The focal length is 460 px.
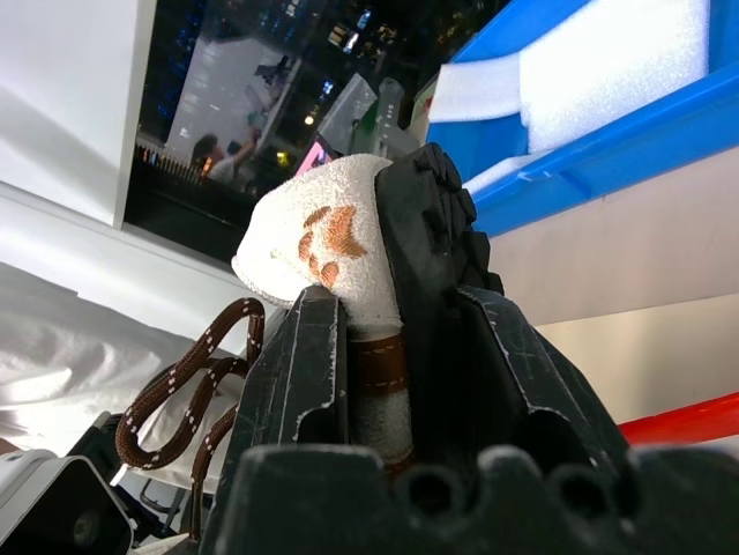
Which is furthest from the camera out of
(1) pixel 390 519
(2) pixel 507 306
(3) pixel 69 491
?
(3) pixel 69 491

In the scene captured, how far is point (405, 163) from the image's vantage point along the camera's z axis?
0.355ft

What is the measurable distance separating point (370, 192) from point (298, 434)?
6.1 cm

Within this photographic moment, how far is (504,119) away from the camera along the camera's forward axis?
0.47 metres

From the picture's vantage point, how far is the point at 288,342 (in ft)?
0.24

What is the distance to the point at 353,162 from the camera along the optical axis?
111 mm

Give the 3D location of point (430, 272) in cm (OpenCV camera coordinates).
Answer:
(1.3, -0.1, 9.4)

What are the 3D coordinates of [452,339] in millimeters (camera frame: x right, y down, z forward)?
(17, 12, 91)

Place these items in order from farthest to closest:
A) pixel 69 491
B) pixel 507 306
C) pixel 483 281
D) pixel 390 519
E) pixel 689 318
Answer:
pixel 689 318 → pixel 69 491 → pixel 483 281 → pixel 507 306 → pixel 390 519

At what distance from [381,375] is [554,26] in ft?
1.49

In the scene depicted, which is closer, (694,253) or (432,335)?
(432,335)

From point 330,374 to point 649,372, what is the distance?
0.25 metres

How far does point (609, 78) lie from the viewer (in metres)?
0.34

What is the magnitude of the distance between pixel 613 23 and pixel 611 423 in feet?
1.26

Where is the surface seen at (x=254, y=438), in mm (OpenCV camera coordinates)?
(-15, 22, 61)

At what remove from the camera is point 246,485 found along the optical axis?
0.05 meters

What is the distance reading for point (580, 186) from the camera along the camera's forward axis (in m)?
0.32

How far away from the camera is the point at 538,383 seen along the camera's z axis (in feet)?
0.21

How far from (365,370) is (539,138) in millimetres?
371

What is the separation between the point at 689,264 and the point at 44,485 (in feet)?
1.02

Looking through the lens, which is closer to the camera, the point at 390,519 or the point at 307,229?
the point at 390,519

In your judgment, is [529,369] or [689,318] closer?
[529,369]

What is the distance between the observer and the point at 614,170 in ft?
0.98
